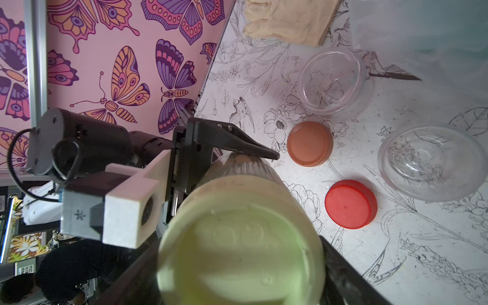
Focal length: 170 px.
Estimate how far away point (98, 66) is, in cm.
47.0
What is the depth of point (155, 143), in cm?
21.1
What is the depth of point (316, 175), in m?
0.334
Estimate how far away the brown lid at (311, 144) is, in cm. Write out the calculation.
Real size ≈ 8.3 cm
Opposite edges: (287, 144), (332, 144)
Size in the image = 332 - 287 = 45 px
Distance = focal length · real size / size in the image = 170 · 8.3 / 45 = 31.4 cm
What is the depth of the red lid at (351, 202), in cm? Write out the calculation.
Real size ≈ 7.1 cm
Opposite edges: (338, 224), (363, 185)
Size in the image = √((363 - 338)² + (224 - 185)²) = 46 px
Distance = focal length · real size / size in the image = 170 · 7.1 / 46 = 26.2 cm
